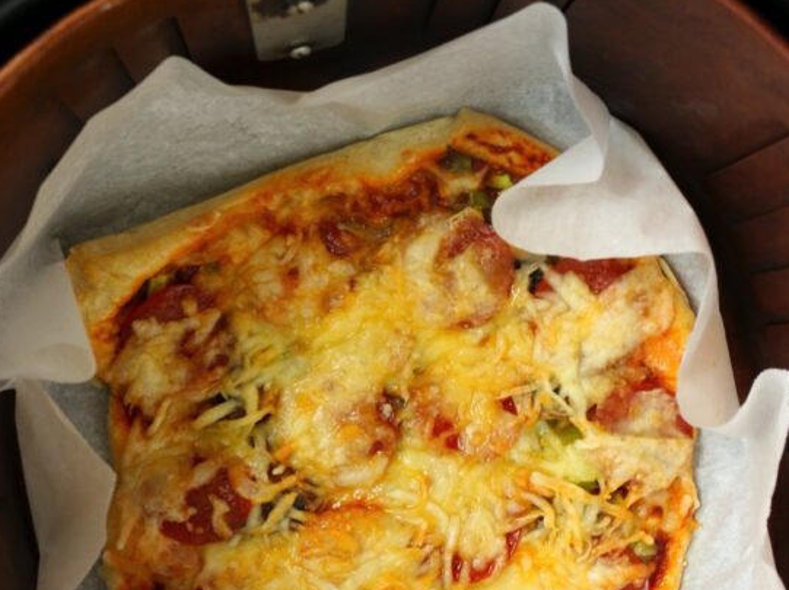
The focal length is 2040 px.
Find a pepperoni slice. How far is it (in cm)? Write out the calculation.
Pixel: (204, 510)
Edge pixels: (174, 539), (235, 490)
Apparent size = √((235 − 174)² + (539 − 490)²) = 78 px
Actual size ≈ 1.7 cm
Distance from the camera = focal length × actual size / apparent size = 2040 × 1.7 / 78 = 44.5 cm
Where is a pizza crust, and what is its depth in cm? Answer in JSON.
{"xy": [215, 504], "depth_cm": 44.4}
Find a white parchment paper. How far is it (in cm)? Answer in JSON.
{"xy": [578, 209], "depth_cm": 43.0}
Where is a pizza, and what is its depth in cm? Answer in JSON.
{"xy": [385, 450], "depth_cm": 44.7}
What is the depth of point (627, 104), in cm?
43.0
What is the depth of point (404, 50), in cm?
42.5
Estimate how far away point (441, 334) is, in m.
0.444
